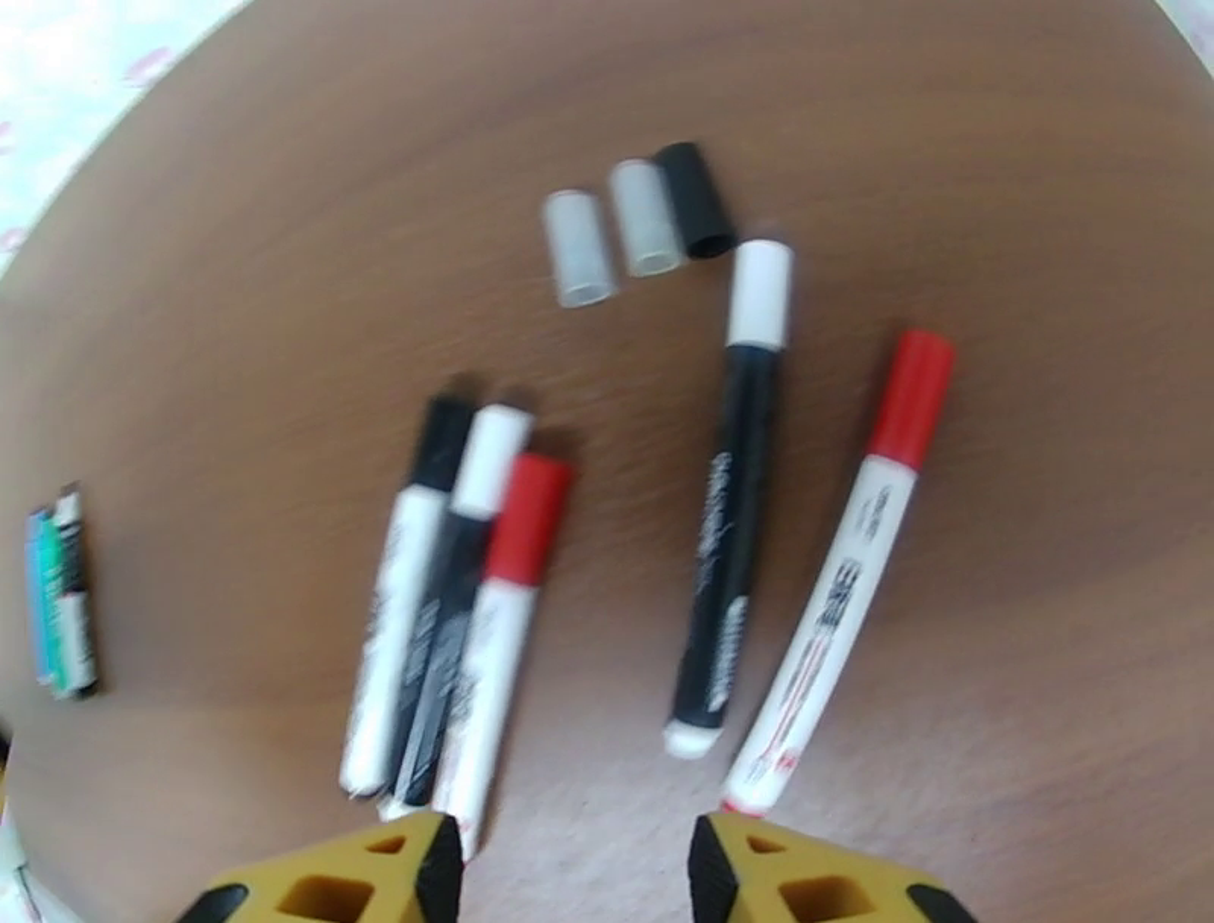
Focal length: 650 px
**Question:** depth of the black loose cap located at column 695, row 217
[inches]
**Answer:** 6.8 in.

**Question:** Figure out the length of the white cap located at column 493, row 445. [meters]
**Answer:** 0.035 m.

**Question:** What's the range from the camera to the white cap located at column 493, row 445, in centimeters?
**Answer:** 18.9 cm.

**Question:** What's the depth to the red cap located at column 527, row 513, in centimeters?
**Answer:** 18.5 cm.

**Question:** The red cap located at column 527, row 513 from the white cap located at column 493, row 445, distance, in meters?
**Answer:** 0.023 m.

